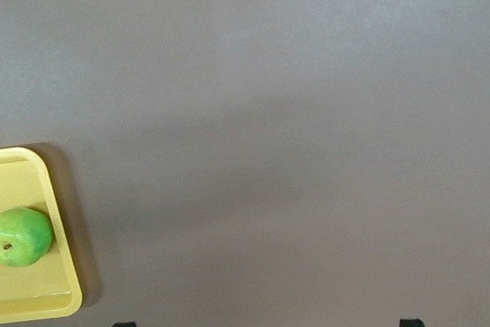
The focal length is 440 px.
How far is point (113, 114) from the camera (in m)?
0.61
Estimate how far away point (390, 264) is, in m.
0.66
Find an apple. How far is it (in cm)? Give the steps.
Pixel: (17, 237)
Edges: (9, 264), (28, 208)
Size in pixels = √((28 − 9)² + (264 − 208)²) = 59 px
True size ≈ 7.9 cm
Depth = focal length × true size ÷ size in pixels = 440 × 7.9 ÷ 59 = 58.9 cm
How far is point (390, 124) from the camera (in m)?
0.61
